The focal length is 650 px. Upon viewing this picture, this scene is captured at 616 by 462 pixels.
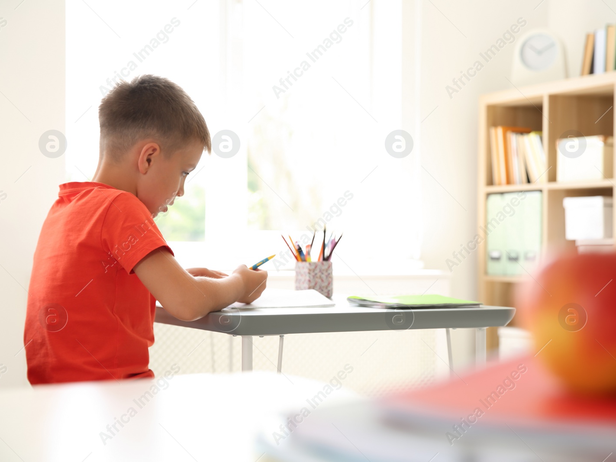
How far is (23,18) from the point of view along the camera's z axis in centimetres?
222

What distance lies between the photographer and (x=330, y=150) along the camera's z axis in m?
3.02

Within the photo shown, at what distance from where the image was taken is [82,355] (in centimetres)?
102

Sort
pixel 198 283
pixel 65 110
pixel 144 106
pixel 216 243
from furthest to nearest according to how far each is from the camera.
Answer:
pixel 216 243, pixel 65 110, pixel 144 106, pixel 198 283

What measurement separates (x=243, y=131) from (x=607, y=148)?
1.49 metres

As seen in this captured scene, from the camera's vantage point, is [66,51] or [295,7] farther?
[295,7]

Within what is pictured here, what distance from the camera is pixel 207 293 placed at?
3.63ft

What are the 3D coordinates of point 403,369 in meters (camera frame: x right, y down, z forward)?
(0.40, 0.58, 2.71)

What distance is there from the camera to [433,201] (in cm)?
304

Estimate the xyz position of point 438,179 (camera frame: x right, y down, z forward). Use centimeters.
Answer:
(62, -24, 305)

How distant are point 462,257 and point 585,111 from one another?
0.85 m

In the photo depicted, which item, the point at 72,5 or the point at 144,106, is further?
the point at 72,5

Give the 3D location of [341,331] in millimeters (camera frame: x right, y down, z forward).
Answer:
(60, 180, 1168)

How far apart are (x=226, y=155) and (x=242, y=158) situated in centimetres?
8

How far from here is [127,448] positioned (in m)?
0.24

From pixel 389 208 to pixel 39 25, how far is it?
1.64 meters

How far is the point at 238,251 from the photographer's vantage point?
9.14 ft

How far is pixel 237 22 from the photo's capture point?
9.14 feet

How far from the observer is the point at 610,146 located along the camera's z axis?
2575mm

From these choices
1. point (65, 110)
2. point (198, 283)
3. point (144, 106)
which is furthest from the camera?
point (65, 110)

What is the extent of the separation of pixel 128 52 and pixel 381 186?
1.25 metres

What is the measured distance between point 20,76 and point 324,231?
1.32 meters
